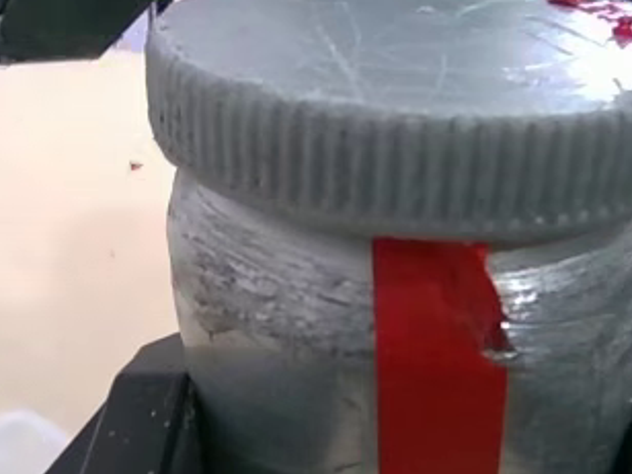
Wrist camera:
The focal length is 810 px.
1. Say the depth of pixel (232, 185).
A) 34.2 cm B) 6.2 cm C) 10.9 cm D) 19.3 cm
B
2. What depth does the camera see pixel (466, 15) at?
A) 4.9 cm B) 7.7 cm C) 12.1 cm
B
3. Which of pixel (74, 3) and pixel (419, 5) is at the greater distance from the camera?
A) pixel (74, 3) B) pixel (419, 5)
A
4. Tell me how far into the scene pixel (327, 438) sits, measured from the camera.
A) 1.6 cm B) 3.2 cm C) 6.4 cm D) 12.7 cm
C
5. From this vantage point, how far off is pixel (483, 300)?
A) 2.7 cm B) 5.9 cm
B
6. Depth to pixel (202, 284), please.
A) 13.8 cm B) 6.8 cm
B
